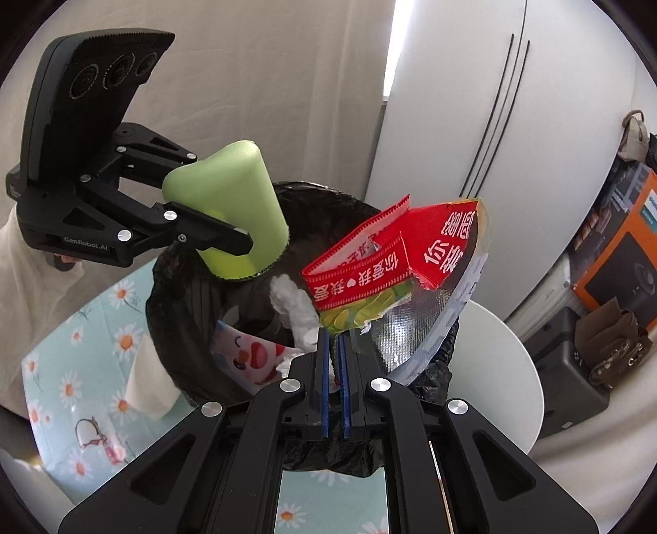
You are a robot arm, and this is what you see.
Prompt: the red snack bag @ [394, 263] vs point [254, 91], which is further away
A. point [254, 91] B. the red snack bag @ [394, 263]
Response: A. point [254, 91]

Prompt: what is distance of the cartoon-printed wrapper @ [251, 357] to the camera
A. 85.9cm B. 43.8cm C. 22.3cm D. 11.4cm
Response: C. 22.3cm

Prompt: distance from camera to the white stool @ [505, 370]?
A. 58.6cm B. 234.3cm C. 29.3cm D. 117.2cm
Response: C. 29.3cm

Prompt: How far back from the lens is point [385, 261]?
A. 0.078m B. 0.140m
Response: B. 0.140m

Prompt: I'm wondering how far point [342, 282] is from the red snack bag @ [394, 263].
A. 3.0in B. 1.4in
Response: B. 1.4in

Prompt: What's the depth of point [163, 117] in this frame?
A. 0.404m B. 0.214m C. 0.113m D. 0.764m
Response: A. 0.404m

